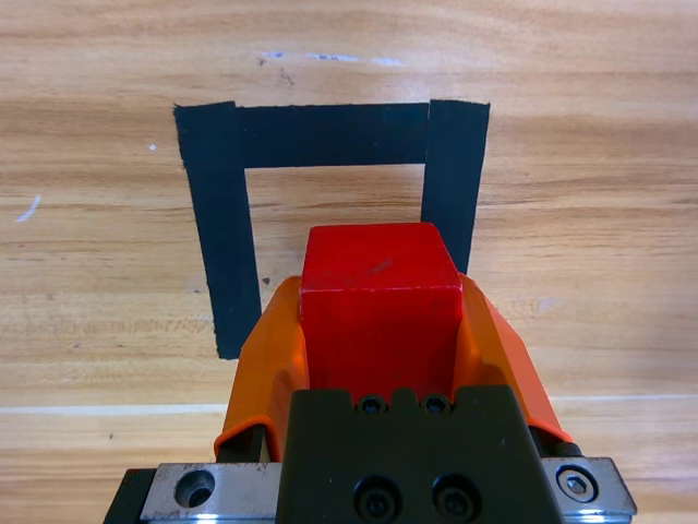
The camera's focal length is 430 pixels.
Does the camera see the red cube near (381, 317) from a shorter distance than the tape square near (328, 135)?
Yes.
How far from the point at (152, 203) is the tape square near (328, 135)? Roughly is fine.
7 centimeters.
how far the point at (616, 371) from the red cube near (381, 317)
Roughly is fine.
14 centimeters.
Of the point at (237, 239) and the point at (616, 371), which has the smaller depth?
The point at (237, 239).
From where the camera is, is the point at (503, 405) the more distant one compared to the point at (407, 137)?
No.
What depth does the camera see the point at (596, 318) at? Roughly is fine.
18 centimeters.
